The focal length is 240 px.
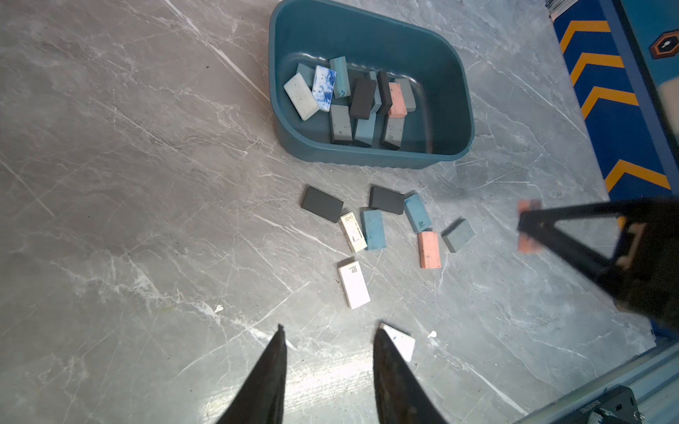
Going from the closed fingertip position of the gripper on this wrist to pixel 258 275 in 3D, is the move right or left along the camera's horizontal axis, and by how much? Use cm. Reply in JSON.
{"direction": "left", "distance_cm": 7.6}

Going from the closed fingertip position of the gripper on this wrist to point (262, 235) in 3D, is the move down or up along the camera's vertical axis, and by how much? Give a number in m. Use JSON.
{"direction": "up", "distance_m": 0.023}

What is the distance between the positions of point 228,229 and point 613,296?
30.6 cm

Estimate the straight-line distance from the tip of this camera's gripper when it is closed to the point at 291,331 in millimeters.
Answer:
169

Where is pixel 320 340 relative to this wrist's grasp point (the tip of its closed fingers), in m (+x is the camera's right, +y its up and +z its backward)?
(-0.013, -0.081, -0.156)

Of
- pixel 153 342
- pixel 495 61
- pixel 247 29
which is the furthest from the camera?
pixel 495 61

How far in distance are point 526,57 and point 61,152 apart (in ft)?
2.379

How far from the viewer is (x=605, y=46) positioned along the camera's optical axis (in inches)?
20.63

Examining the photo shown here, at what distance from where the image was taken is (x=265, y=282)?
0.805ft

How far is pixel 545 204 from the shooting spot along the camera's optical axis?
1.336 ft

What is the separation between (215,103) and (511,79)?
515mm

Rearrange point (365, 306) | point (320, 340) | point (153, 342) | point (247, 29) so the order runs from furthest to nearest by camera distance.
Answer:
1. point (247, 29)
2. point (365, 306)
3. point (320, 340)
4. point (153, 342)

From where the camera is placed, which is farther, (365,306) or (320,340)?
(365,306)

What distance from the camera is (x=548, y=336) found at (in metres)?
0.352

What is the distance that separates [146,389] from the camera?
20.1 centimetres

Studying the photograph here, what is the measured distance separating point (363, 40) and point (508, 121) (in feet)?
0.998

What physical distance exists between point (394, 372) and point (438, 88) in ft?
1.181

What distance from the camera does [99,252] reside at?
0.208 m

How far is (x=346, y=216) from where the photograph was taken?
0.900 ft

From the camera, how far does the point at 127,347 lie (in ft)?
0.662

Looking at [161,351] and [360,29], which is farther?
[360,29]

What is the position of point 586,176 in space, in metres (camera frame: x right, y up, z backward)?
(0.495, 0.057, -0.461)

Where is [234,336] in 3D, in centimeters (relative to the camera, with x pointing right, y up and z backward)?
(-9.3, -11.5, -22.8)

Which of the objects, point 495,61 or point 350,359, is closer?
point 350,359

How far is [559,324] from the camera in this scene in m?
0.363

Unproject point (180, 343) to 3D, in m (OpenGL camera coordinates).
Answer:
(-0.136, -0.114, -0.214)

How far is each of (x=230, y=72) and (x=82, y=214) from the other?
196 mm
